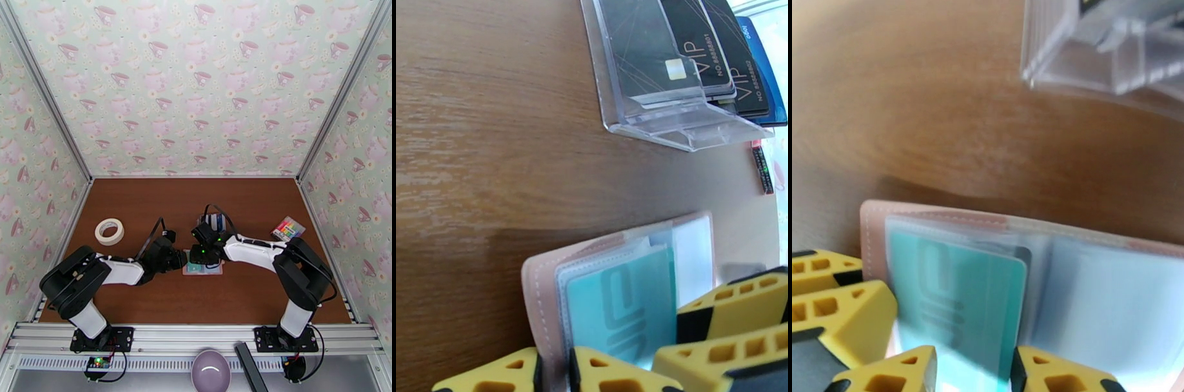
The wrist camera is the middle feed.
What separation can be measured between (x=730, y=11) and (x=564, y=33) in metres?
0.102

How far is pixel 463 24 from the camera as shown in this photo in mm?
84

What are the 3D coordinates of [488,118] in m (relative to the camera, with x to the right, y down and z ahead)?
(-0.033, -0.026, 0.089)

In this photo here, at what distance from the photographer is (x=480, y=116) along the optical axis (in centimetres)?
8.7

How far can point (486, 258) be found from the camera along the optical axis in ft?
0.271

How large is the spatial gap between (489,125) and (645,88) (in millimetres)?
69

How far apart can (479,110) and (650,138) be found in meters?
0.089

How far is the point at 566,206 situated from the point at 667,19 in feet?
0.329

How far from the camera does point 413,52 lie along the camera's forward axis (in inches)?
2.80

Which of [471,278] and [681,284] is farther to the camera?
[681,284]

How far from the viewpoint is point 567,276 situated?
0.091 metres

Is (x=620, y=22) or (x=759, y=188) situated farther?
(x=759, y=188)

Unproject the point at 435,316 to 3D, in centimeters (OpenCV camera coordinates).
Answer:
(-4.4, 3.4, 6.8)

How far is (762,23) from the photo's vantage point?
523 mm

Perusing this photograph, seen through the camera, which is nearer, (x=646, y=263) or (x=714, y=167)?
(x=646, y=263)

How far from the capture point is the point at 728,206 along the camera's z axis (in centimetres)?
23.6

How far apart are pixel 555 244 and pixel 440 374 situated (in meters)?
0.060

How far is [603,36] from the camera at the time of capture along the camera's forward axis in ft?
0.416

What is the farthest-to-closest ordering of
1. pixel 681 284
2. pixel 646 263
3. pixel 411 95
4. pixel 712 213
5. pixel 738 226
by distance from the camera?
1. pixel 738 226
2. pixel 712 213
3. pixel 681 284
4. pixel 646 263
5. pixel 411 95

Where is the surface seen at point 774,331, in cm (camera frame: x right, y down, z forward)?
(6.3, 4.3, 7.4)

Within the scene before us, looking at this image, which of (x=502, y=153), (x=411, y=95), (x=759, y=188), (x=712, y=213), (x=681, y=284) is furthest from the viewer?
(x=759, y=188)

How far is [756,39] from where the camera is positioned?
0.154 m

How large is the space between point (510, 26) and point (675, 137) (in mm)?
99
